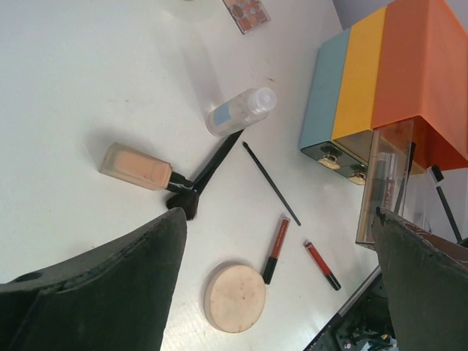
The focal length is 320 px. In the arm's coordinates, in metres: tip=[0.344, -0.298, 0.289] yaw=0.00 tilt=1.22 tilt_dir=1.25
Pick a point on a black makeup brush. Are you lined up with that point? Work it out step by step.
Black makeup brush: pixel (184, 200)
Going straight down, the gripper lands at: (121, 234)
Error right in the image ≈ 0.065 m
Error up in the image ≈ 0.041 m
Image right, in the arm's axes = (cos(yaw), sin(yaw)) = (cos(0.00), sin(0.00)) = (1.000, 0.000)
Image up, in the arm's axes = (-sin(yaw), cos(yaw)) = (0.000, 1.000)
Move = error right · image right + error up · image up = 0.065 · (1.000, 0.000) + 0.041 · (0.000, 1.000) = (0.065, 0.041) m
Goal = tip + move = (0.344, -0.298) + (0.065, 0.041) = (0.409, -0.257) m
Length of the move = √(0.065² + 0.041²) = 0.077 m
Lined up (within 0.02 m)? 0.077 ≥ 0.02, so no
